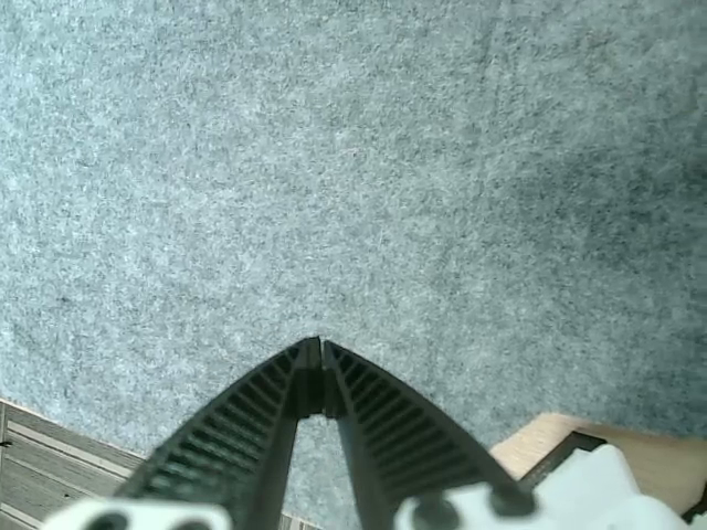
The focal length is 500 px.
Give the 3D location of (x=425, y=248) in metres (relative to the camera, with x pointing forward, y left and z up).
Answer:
(0.227, -0.034, 0.008)

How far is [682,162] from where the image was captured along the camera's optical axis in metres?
0.192

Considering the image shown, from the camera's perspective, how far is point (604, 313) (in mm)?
204

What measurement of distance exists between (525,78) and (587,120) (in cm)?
3.0

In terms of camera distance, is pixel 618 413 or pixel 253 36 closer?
pixel 618 413

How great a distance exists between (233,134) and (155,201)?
60 millimetres

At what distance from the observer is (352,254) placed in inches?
9.37

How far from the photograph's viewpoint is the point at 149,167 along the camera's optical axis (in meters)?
0.271

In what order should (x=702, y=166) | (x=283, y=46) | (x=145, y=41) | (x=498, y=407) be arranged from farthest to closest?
(x=145, y=41), (x=283, y=46), (x=498, y=407), (x=702, y=166)

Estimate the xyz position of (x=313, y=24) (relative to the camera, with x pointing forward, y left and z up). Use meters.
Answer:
(0.236, 0.018, 0.114)

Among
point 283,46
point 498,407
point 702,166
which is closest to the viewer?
point 702,166

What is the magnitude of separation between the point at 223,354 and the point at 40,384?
133 millimetres

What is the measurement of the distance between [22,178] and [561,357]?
0.314 meters

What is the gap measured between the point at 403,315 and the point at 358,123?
0.092 metres

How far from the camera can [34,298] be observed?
0.305 meters

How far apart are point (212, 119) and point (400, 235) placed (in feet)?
0.378

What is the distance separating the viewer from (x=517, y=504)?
7.4cm

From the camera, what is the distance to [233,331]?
26.3 centimetres

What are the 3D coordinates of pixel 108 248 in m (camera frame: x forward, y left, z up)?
(0.284, 0.138, 0.010)

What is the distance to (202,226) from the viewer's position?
263 mm

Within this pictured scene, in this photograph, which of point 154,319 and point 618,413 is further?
point 154,319

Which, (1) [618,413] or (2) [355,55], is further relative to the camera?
(2) [355,55]

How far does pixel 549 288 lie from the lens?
209 mm
